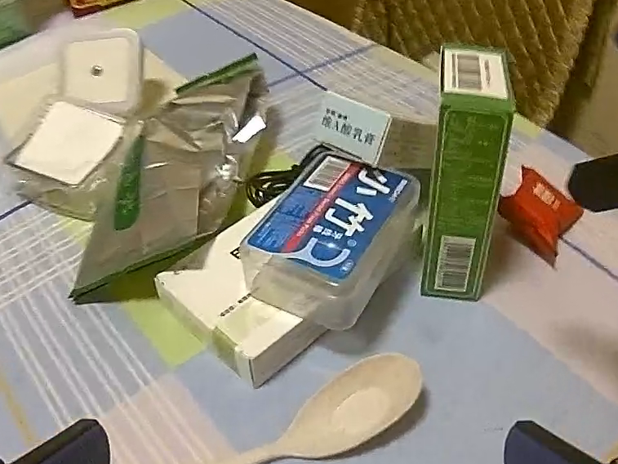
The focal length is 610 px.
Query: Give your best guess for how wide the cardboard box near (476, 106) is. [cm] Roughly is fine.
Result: About 3 cm.
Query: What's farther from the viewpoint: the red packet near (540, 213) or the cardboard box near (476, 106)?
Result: The red packet sits farther back.
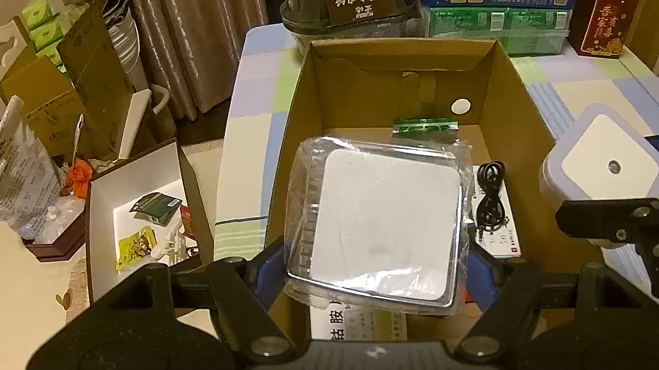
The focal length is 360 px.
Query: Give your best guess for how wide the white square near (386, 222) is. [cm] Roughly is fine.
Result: About 5 cm.
